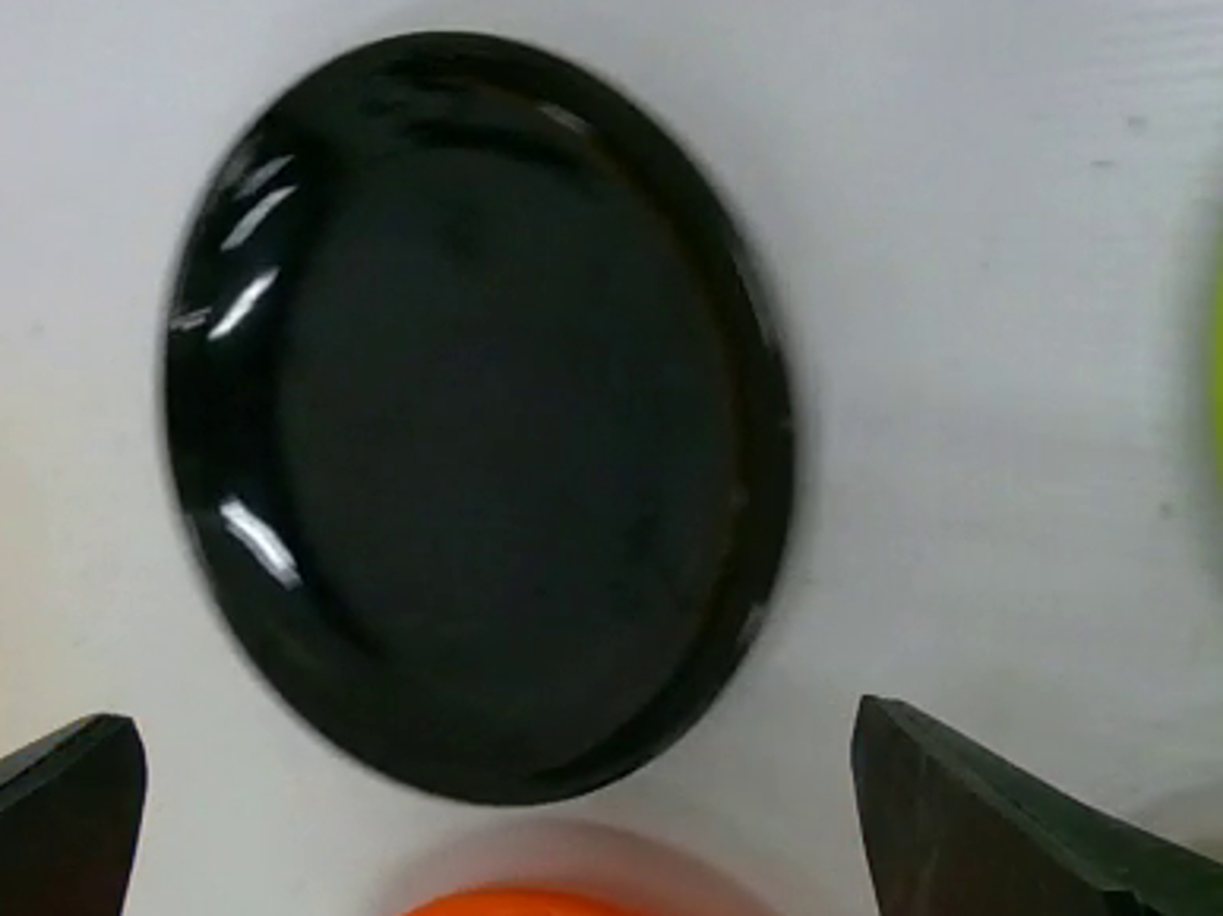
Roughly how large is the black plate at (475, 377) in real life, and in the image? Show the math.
True size ≈ 15.0 cm
Edge pixels: (478, 36), (478, 800)
Size in pixels = 800 − 36 = 764 px
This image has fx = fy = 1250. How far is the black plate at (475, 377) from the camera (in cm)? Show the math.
Depth = focal length × true size ÷ size in pixels = 1250 × 15.0 ÷ 764 = 24.5 cm
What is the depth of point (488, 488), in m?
0.256
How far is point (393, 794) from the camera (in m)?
0.297
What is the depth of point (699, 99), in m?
0.223
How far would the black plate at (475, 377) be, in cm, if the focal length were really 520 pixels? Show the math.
Depth = focal length × true size ÷ size in pixels = 520 × 15.0 ÷ 764 = 10.2 cm
